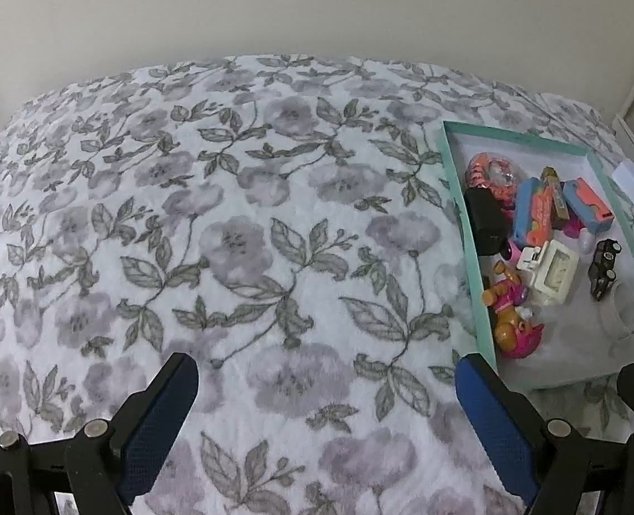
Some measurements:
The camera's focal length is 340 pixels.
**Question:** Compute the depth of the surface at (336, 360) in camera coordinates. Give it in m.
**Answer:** 0.247 meters

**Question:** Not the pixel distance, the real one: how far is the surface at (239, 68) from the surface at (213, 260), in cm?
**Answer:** 35.5 centimeters

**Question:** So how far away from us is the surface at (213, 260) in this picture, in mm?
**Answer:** 295 millimeters

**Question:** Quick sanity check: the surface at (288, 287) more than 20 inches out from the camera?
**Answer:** no

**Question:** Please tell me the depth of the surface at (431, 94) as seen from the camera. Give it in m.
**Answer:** 0.429 meters

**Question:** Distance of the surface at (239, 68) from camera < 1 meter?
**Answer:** yes

